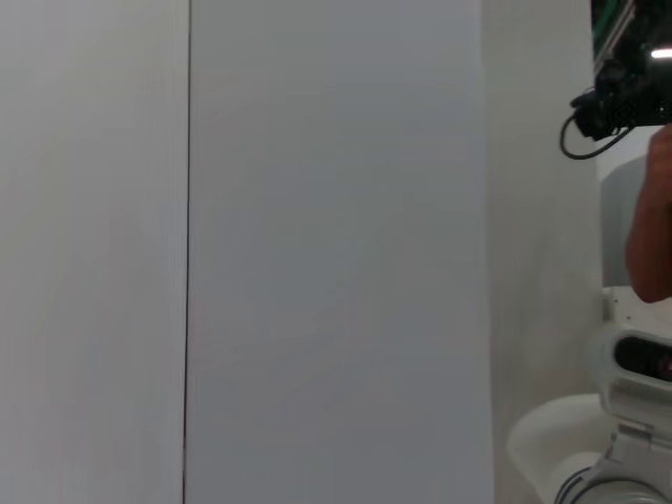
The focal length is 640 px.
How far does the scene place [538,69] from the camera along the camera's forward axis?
1431mm

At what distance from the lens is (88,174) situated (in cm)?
61.7

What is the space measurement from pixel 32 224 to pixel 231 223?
29.9cm

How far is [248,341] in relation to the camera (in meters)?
0.81

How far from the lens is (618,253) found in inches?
56.42

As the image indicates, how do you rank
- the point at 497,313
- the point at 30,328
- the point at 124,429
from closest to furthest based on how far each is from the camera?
the point at 30,328, the point at 124,429, the point at 497,313

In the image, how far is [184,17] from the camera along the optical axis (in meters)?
0.79

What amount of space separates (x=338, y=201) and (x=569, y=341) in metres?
0.83

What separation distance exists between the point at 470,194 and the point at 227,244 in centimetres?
31.0

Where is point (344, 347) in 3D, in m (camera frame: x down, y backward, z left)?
(0.115, -0.793, -0.020)

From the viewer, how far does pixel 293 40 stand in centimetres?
80.2

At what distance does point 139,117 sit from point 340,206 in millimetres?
258

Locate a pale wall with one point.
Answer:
(316,253)

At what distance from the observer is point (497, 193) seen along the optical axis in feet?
4.63

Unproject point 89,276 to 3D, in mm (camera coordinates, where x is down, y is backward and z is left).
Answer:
(21, -619, 230)

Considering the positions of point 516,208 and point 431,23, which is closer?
point 431,23

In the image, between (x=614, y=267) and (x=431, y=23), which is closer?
(x=431, y=23)

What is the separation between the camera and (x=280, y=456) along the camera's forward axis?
0.80m
